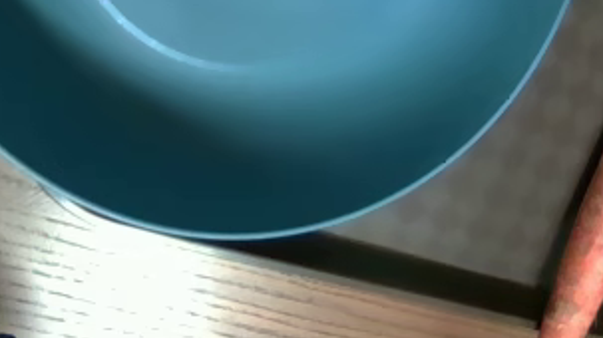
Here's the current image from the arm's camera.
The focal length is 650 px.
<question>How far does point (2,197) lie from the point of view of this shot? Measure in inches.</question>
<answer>Roughly 9.7 in.</answer>
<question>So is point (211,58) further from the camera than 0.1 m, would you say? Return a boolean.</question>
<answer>True</answer>
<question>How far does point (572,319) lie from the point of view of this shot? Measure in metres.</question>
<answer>Roughly 0.276 m.</answer>
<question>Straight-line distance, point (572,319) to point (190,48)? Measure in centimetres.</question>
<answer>Roughly 19.5 cm.</answer>
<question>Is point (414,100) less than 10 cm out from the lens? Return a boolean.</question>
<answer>False</answer>
